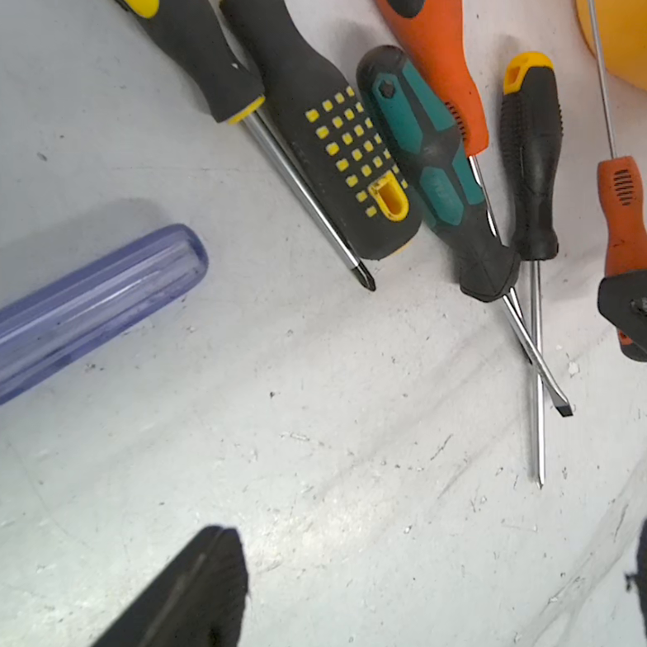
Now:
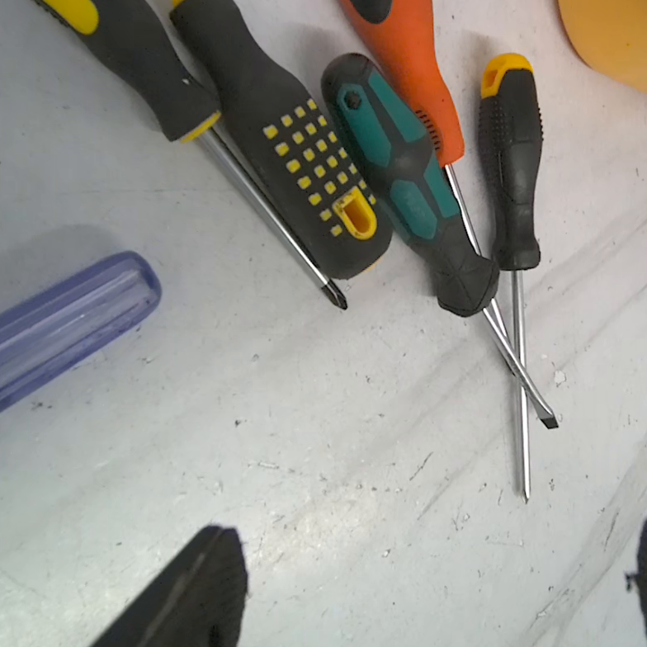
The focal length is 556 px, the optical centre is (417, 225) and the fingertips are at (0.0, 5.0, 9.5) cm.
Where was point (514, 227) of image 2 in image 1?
[533, 217]
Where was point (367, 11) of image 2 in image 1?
[400, 6]
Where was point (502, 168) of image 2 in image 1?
[522, 161]
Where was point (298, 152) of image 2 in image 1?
[337, 135]
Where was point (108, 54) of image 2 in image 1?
[165, 37]
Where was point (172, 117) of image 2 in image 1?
[220, 99]
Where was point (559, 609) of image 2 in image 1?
[570, 595]
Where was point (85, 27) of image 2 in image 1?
[146, 11]
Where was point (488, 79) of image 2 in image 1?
[511, 76]
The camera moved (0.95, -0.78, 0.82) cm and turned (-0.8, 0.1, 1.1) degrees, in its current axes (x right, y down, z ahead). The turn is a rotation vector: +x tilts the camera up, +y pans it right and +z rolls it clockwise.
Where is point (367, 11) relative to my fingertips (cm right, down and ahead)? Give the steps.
Same point in image 1: (400, 6)
Lens distortion: small
With the camera's turn undone = (400, 6) rotated by (0.8, -0.1, -1.1) degrees = (395, -3)
Disparity in x = 395 − 367 = 28 px
Pixels from centre = 395 − 417 = -22 px
Depth = (focal length × move right − pixels from centre × move ahead) / disparity = (556 × 0.95 − (-22) × 0.82) / 28 = (528.2 − (-18.04)) / 28 = 546.24 / 28 = 19.5 cm
Right of the camera ≈ -1.8 cm
Down from the camera ≈ -7.1 cm
Offset = (right, down, depth) − fingertips = (-1.8, -7.1, 19.5) − (0.0, 5.0, 9.5) = (-1.8, -12.1, 10.0) cm
Would the fingertips close on that exact spot? no
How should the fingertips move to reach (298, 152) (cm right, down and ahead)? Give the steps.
Same point in image 1: (337, 135)
Lens distortion: small
With the camera's turn undone = (337, 135) rotated by (0.8, -0.1, -1.1) degrees = (334, 129)
Disparity in x = 334 − 298 = 36 px
Pixels from centre = 334 − 417 = -83 px
Depth = (focal length × move right − pixels from centre × move ahead) / disparity = (556 × 0.95 − (-83) × 0.82) / 36 = (528.2 − (-68.06)) / 36 = 596.26 / 36 = 16.6 cm
Right of the camera = (x − centre x) × depth / focal length = (298 − 417) × 16.6 / 556 = -3.6 cm
Down from the camera = (y − centre y) × depth / focal length = (152 − 225) × 16.6 / 556 = -2.2 cm
Offset = (right, down, depth) − fingertips = (-3.6, -2.2, 16.6) − (0.0, 5.0, 9.5) = (-3.6, -7.2, 7.1) cm
Would the fingertips close on that exact spot? no
